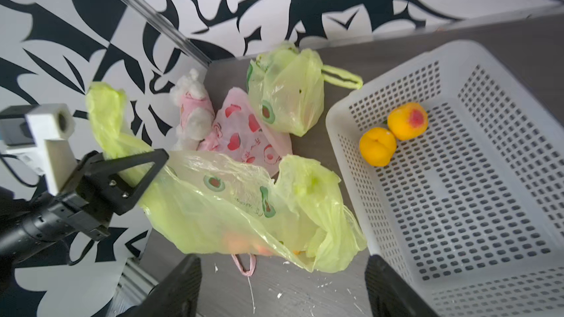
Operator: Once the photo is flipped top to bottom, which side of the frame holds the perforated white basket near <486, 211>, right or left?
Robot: Right.
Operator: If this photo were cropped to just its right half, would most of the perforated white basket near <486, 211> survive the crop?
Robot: Yes.
